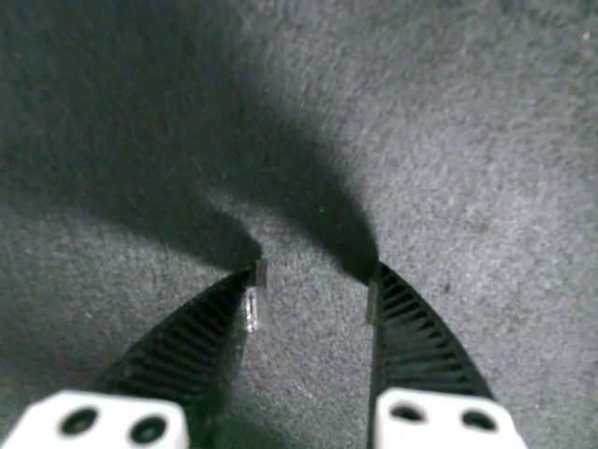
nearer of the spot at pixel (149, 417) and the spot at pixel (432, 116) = the spot at pixel (149, 417)
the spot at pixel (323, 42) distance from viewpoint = 9.6 cm
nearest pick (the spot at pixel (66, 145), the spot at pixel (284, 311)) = the spot at pixel (66, 145)
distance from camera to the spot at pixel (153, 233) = 12.1 cm
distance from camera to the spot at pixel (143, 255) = 12.5 cm
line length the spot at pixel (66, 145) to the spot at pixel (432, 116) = 9.2 cm
